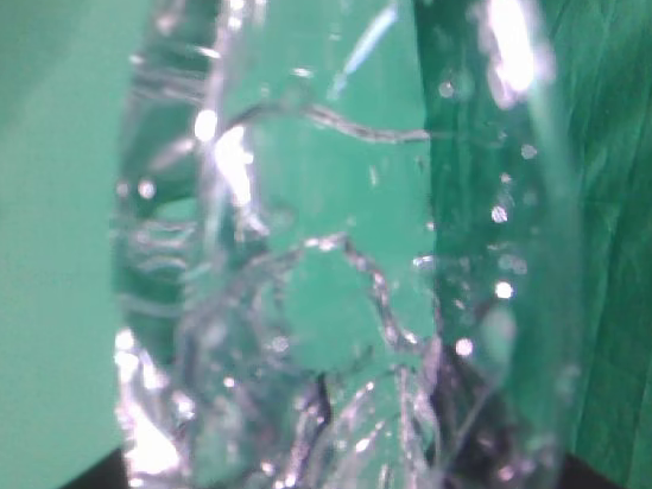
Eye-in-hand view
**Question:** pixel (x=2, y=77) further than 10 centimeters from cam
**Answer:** Yes.

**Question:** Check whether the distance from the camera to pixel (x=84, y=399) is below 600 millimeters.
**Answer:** Yes.

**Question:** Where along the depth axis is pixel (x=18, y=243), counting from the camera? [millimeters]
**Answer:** 195 millimeters.

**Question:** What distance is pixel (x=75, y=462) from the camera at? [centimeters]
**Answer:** 23.2 centimeters.

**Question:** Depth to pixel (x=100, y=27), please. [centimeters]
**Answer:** 20.8 centimeters.

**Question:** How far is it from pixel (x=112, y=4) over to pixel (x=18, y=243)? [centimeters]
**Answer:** 9.2 centimeters.

